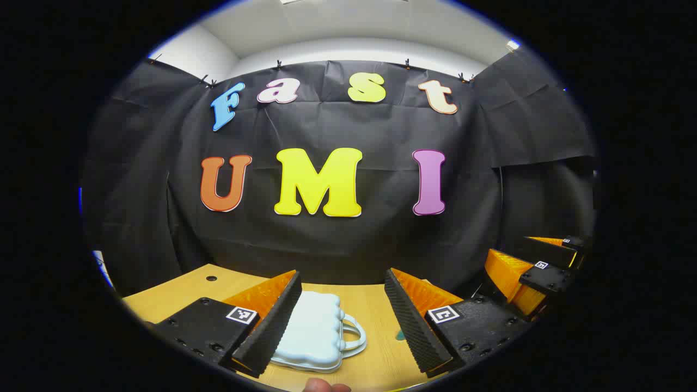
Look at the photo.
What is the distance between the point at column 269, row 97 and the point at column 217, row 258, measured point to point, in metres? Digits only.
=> 0.937
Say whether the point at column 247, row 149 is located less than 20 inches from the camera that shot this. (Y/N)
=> N
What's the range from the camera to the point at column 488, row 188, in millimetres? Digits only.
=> 626
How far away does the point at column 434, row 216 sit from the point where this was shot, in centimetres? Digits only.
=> 64.9
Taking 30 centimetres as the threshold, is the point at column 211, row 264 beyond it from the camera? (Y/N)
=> Y
